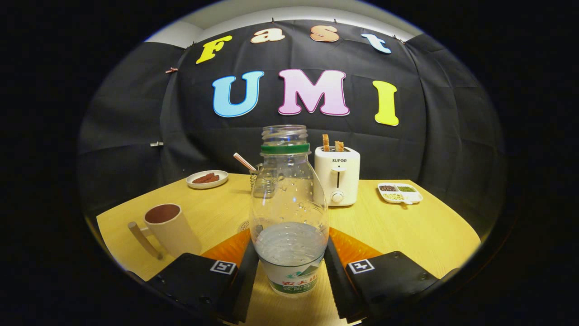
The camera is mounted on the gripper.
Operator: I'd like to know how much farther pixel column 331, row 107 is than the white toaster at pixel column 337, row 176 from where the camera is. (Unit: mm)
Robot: 276 mm
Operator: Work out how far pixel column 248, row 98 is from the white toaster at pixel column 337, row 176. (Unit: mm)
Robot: 632 mm
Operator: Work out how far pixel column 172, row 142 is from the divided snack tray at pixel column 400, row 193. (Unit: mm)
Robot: 1326 mm
